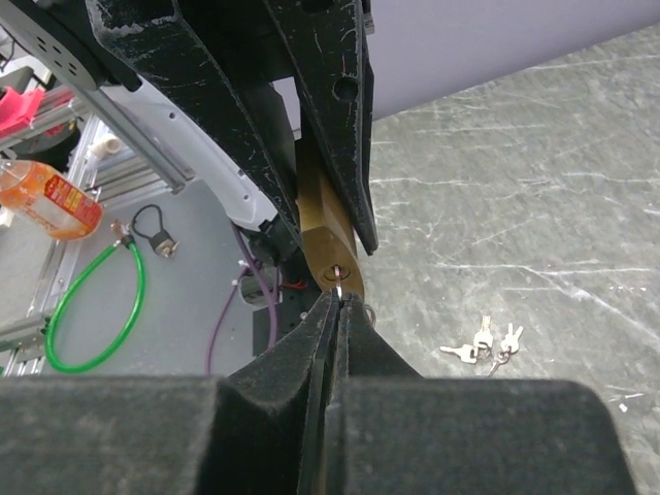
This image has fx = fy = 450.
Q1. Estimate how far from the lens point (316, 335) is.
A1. 10.2cm

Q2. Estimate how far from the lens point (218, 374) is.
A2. 58.7cm

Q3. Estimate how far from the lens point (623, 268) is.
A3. 46.3cm

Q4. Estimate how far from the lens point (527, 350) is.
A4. 45.8cm

